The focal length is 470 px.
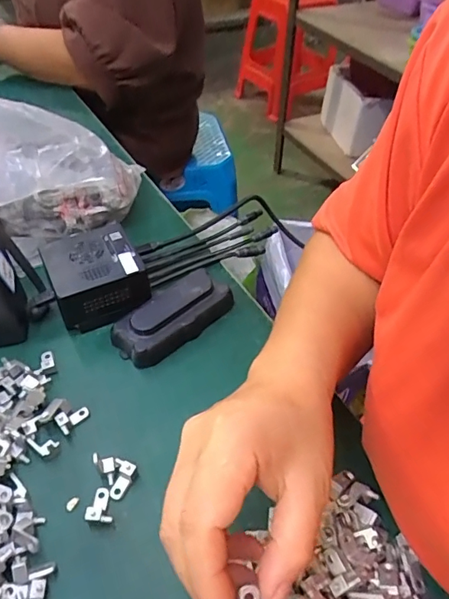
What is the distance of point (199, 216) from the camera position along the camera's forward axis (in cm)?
65.1

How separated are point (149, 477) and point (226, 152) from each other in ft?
2.716

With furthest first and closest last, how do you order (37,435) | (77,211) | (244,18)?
(244,18) → (77,211) → (37,435)

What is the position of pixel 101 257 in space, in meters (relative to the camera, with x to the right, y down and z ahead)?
(-0.107, -0.036, 0.406)

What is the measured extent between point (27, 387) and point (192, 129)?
717mm

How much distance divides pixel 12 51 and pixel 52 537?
0.653m

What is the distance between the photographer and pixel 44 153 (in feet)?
1.344

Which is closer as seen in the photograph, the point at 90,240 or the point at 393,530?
the point at 393,530

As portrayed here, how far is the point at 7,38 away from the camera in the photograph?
62.8 cm

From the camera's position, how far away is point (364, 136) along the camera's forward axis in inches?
53.95

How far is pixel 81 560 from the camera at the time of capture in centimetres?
28.7

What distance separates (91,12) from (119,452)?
54.5 cm

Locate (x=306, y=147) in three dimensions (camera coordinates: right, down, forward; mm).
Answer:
(255, -471, 1453)

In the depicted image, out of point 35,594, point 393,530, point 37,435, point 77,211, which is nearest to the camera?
point 35,594

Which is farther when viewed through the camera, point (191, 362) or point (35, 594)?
point (191, 362)

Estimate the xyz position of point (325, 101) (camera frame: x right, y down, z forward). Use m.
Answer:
(0.317, -0.619, 1.470)

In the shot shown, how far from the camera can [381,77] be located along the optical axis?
4.044 ft

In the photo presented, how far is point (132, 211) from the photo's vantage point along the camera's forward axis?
50.7 centimetres

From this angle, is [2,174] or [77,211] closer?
[2,174]

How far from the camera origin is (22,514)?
0.295 m

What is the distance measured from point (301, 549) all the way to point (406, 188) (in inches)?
7.36

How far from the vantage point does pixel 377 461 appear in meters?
0.274

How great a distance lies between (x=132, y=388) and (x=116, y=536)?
0.110 meters
